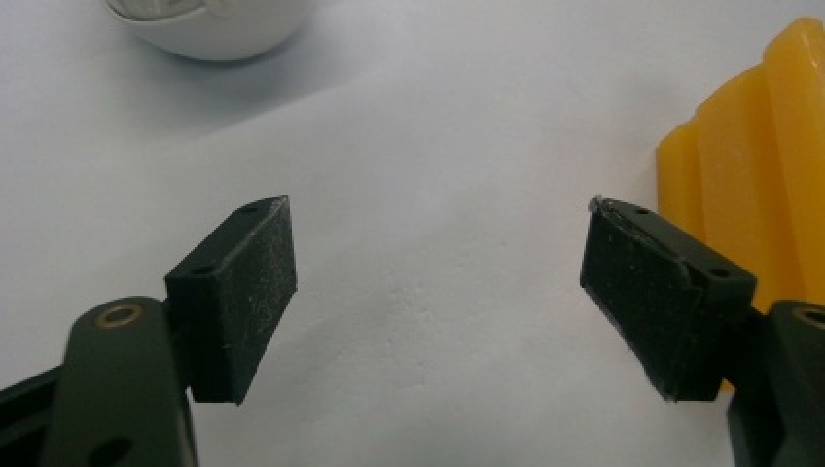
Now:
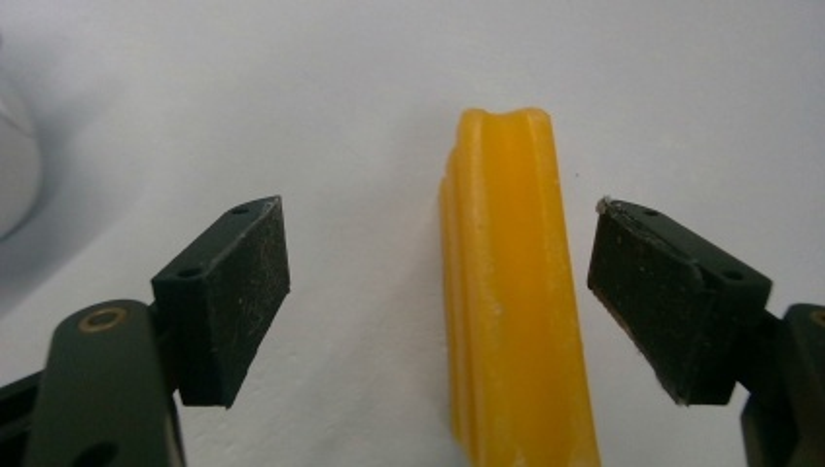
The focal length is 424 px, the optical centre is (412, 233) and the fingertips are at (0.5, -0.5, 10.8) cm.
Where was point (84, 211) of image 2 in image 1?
[316, 66]
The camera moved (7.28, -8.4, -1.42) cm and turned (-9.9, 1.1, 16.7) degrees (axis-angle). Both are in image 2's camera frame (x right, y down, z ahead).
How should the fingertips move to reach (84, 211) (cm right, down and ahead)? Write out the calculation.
Match in image 1: (316, 66)
Lens distortion: small
Without the rotation = (316, 66) rotated by (9.9, -1.1, -16.7) degrees = (240, 15)
Parallax in y = 15 - 211 = -196 px
Pixels from centre = 15 - 233 = -218 px
Depth = (focal length * move down - pixels from centre * move ahead) / parallax = (424 * (-8.4) - (-218) * (-1.42)) / (-196) = (-3561.6 - 309.56) / (-196) = -3871.16 / (-196) = 19.8 cm
Right of the camera ≈ -15.5 cm
Down from the camera ≈ -1.1 cm
From the fingertips = (right, down, depth) - fingertips = (-15.5, -1.1, 19.8) - (0.5, -0.5, 10.8) = (-16.0, -0.6, 9.0) cm
Would closing now pinch that exact spot? no
